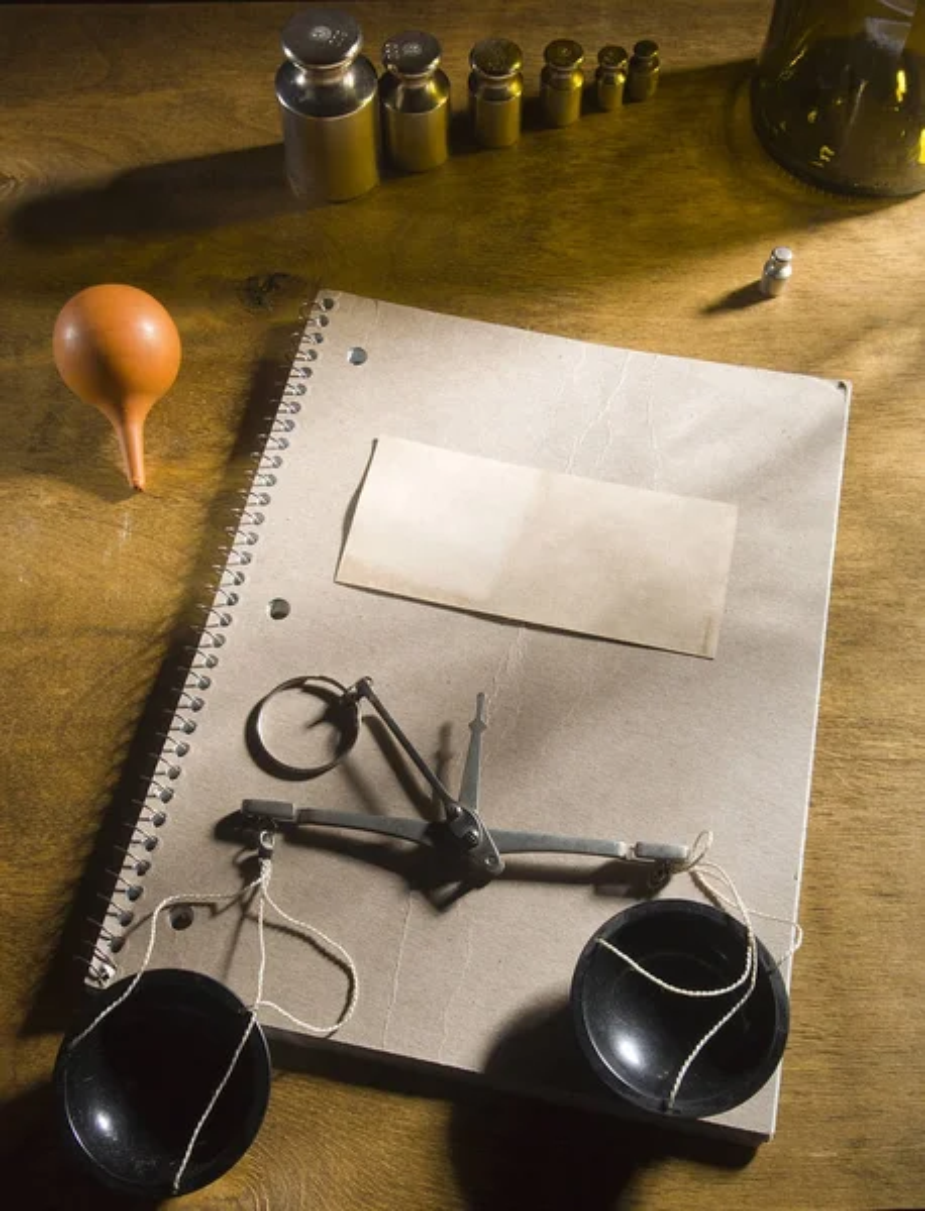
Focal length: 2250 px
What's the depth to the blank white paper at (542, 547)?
784 mm

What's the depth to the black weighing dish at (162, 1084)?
688 mm

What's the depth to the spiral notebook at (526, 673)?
763 mm

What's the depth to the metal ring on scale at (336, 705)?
758 mm

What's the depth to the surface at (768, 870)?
731 mm

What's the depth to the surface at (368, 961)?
720 mm

